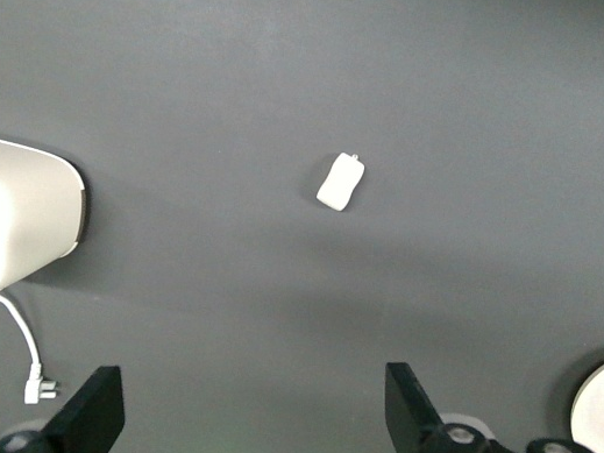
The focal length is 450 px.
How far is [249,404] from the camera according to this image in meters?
0.63

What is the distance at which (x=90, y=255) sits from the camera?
0.58 metres

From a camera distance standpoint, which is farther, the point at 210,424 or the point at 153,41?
the point at 210,424

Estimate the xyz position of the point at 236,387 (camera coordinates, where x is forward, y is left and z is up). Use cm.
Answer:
(62.7, 9.1, -22.4)

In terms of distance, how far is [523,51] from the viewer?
50.8 cm

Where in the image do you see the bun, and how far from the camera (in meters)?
(339, 184), 0.527 meters

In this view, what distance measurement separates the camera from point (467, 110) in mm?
525

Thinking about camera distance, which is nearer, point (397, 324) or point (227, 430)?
point (397, 324)

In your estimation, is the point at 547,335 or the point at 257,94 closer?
the point at 257,94

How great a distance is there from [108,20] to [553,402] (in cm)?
74.4

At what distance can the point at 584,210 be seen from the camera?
55.0cm

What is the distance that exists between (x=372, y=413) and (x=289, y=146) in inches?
15.15

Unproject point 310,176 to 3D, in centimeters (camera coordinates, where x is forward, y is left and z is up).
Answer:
(55.0, -0.9, 6.1)

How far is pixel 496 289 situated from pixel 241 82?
1.333 ft

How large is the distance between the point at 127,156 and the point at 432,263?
0.40 meters

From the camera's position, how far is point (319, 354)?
610 mm

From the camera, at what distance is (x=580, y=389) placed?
0.59 meters

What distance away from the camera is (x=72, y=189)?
528 millimetres
